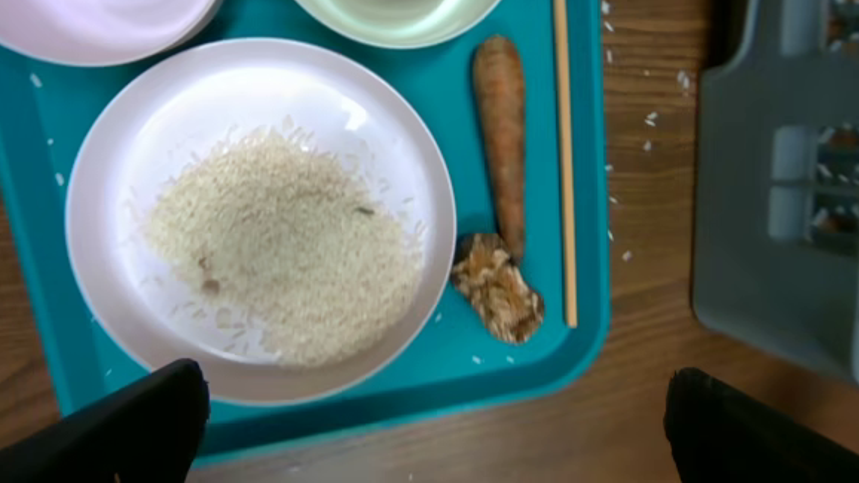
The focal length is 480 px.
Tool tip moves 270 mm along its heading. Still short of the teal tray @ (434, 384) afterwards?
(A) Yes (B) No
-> B
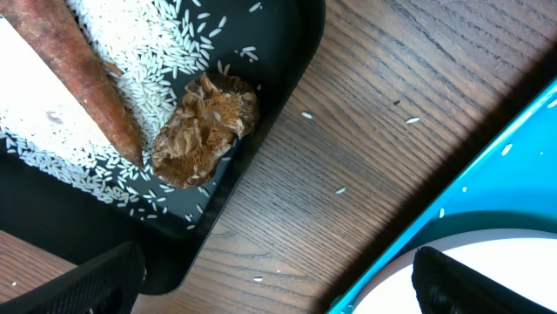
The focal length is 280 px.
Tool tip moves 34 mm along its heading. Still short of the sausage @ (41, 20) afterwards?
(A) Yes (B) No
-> A
